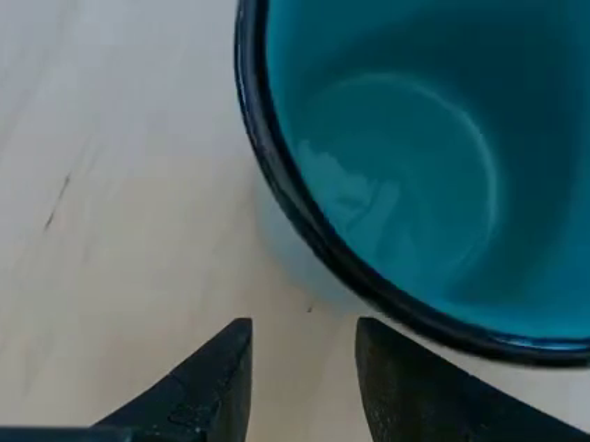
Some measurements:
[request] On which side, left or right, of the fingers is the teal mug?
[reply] right
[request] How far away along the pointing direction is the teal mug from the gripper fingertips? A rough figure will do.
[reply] 8 cm
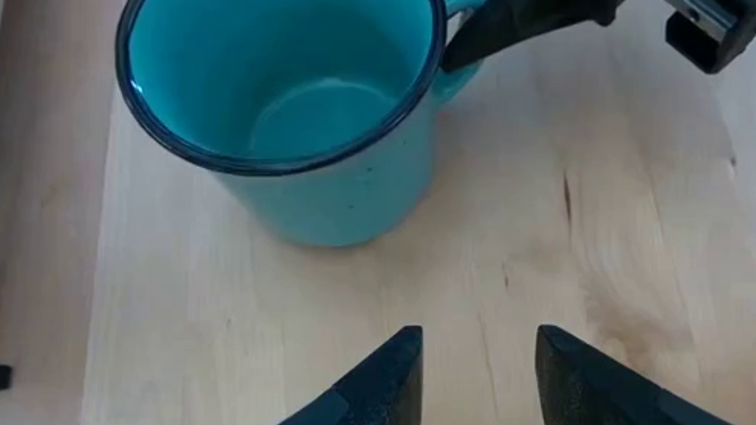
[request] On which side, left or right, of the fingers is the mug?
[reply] left
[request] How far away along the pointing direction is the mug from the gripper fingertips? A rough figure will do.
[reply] 16 cm
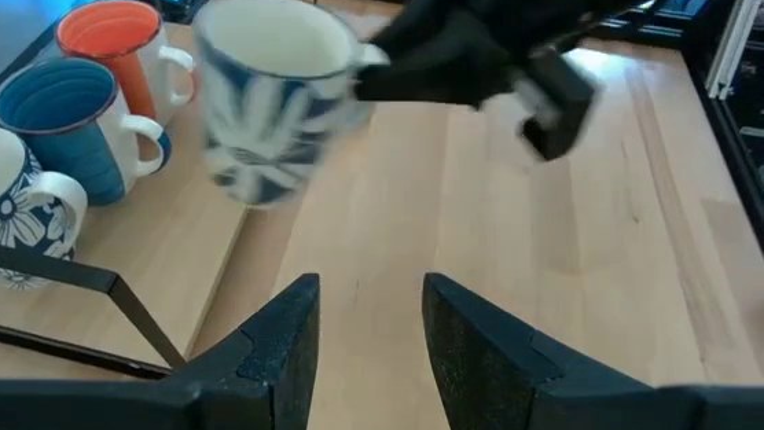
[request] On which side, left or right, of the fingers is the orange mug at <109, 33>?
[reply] left
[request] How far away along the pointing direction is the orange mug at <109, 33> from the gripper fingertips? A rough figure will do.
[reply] 33 cm
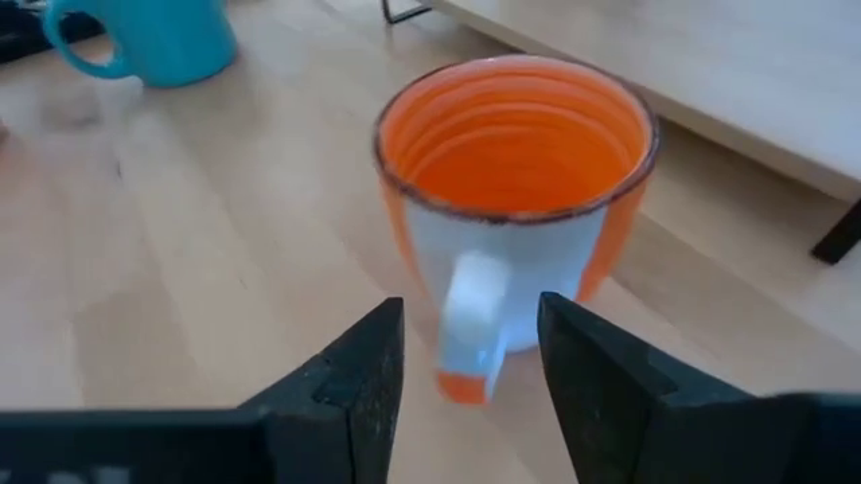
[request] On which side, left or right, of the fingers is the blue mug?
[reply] left
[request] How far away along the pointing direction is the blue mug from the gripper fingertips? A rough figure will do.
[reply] 30 cm
